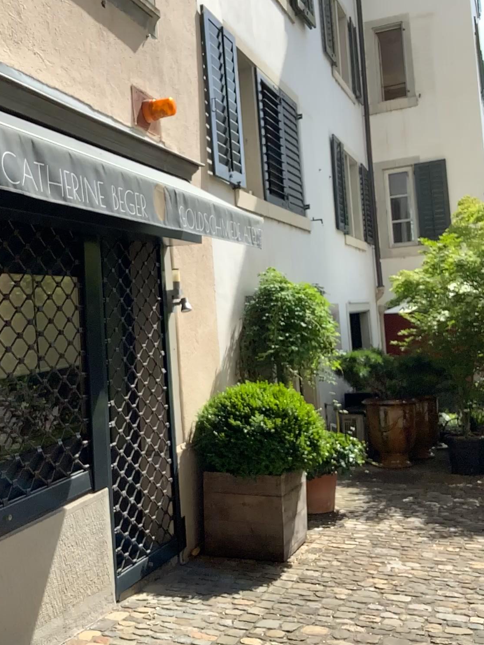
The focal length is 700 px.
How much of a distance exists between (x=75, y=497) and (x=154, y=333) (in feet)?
4.42

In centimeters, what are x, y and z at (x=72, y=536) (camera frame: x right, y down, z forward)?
(-85, 107, 354)

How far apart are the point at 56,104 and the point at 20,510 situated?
1.87m

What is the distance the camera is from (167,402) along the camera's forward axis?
187 inches

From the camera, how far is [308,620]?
3622 millimetres

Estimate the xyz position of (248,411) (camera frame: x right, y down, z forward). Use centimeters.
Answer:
(5, 61, 483)

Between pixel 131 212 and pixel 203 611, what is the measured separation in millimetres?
2203

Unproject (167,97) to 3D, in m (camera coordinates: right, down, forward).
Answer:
(-0.50, -1.50, 4.61)

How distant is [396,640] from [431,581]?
0.88 metres

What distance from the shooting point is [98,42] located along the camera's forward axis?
3.96 m

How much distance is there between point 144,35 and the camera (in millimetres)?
4498

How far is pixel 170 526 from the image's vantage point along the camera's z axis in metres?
4.73

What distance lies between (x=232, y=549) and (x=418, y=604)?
1.44 metres

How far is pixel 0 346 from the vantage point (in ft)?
10.5

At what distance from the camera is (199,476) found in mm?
4787

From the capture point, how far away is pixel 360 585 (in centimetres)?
415

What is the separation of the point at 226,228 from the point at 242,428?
1.45m

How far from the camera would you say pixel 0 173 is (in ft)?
6.71
